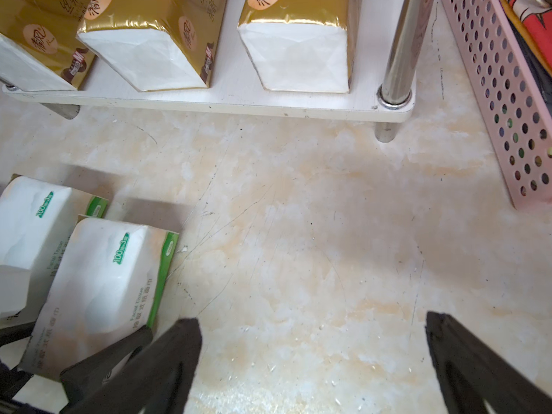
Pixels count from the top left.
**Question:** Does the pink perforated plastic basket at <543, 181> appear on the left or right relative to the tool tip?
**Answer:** It's right for the pink perforated plastic basket at <543, 181>.

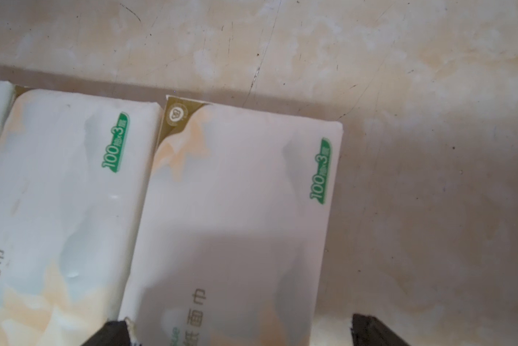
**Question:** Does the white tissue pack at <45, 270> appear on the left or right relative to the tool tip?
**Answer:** It's left for the white tissue pack at <45, 270>.

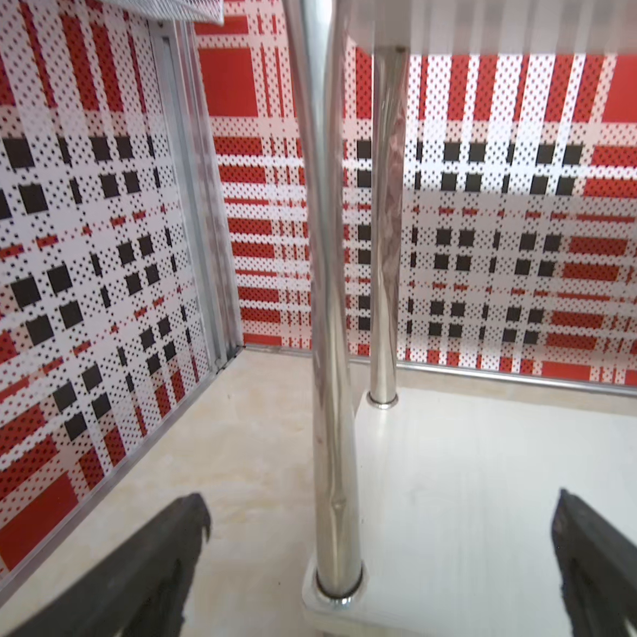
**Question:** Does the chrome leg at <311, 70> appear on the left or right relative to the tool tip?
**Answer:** It's left for the chrome leg at <311, 70>.

